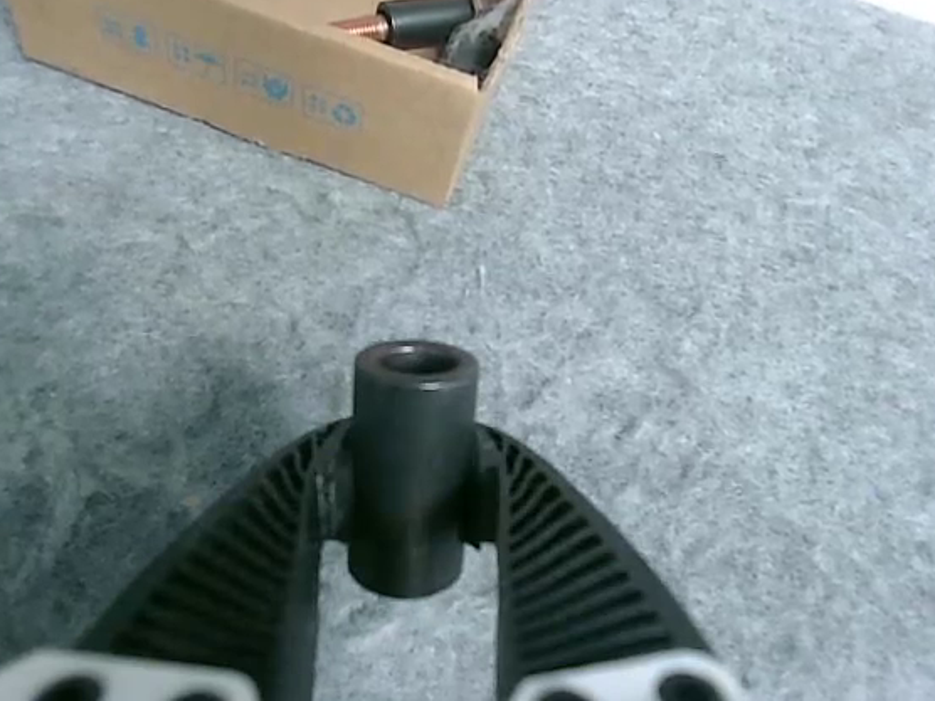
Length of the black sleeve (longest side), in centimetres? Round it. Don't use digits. four centimetres
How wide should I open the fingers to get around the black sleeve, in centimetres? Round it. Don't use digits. two centimetres
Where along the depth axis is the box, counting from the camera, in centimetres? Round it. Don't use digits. twenty-three centimetres
